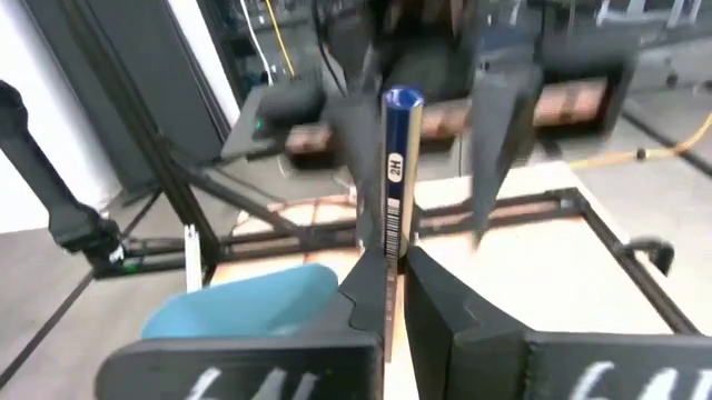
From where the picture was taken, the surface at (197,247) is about 0.70 m away.
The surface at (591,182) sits 2.13 m from the camera.
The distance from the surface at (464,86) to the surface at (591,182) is 2.34 m.
